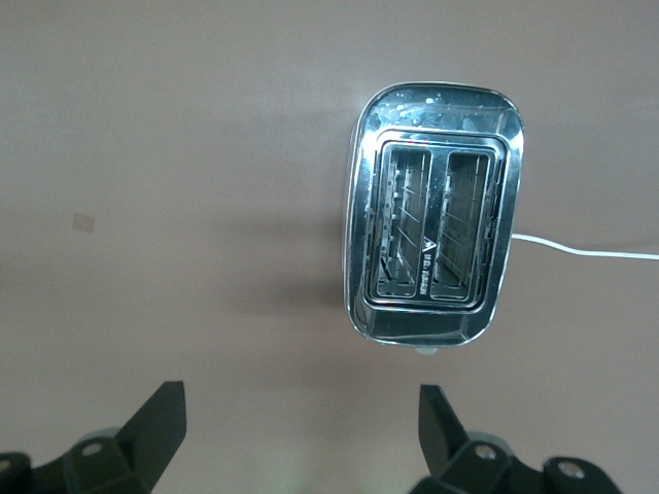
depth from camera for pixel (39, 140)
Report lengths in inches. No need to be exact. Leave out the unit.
21

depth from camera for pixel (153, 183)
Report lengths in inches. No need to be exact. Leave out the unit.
21

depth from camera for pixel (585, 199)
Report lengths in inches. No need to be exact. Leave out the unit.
21

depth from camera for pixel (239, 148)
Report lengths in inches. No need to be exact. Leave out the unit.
21

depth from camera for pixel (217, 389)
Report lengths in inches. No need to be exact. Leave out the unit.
24

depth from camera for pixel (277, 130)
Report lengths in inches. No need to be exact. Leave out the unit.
21

